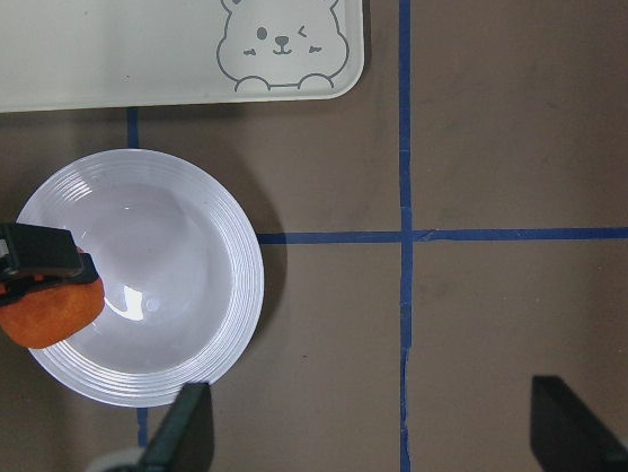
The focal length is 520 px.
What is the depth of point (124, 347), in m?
0.467
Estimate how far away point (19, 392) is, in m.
0.483
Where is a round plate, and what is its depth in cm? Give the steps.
Position in the image: (170, 241)
Edges: (131, 150), (156, 405)
Span in pixels = √((156 - 131)² + (405 - 150)²) = 256 px
Actual span ≈ 22.5 cm
Depth = focal length · actual span / span in pixels = 520 · 22.5 / 256 = 45.7 cm
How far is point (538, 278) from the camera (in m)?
0.465
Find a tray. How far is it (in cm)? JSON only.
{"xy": [97, 17], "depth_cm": 45.5}
